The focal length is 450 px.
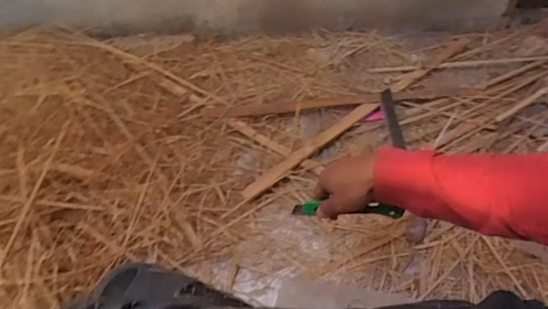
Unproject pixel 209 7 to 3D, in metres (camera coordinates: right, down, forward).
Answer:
(-0.171, -0.399, 1.227)

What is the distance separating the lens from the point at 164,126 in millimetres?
1014

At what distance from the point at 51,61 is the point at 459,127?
101.0 centimetres

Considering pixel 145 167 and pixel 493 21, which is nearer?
pixel 145 167

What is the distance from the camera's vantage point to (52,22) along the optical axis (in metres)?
1.209

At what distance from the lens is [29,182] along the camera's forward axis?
891 mm

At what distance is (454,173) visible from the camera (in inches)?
19.54

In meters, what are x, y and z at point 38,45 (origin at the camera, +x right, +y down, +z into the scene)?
(-0.600, -0.279, 1.203)

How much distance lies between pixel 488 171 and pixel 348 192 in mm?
164

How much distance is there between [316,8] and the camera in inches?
49.48

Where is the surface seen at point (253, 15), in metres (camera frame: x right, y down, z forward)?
(-0.053, -0.386, 1.243)

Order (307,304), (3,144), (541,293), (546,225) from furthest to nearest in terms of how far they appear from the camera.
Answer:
(3,144), (541,293), (307,304), (546,225)

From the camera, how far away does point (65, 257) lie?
83.8cm

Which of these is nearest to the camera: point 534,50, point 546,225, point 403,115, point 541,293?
point 546,225

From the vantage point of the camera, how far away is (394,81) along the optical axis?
1161 millimetres

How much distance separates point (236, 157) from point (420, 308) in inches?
25.94

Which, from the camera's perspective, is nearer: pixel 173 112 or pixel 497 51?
pixel 173 112

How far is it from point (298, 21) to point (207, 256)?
73.1cm

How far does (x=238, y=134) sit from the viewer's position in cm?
105.5

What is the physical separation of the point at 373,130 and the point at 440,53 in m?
0.364

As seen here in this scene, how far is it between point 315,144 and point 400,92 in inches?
11.22

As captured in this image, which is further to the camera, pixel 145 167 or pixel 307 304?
pixel 145 167

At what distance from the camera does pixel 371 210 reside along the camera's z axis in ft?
2.045
